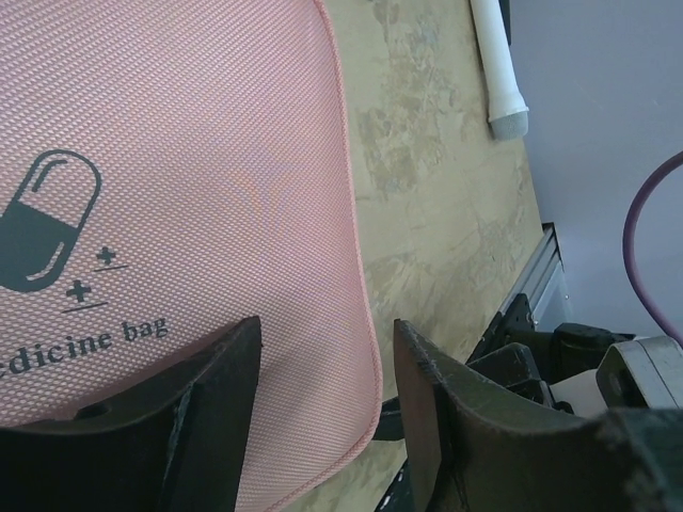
The estimated depth of the point at column 604, row 44 from the camera is 22in.
Of the point at column 542, row 406 and the point at column 25, row 400, the one farther from the camera is the point at column 25, row 400.
The point at column 540, row 411 sits 3in from the camera.
Along the camera's viewing axis, the point at column 180, row 80 is 5in out.
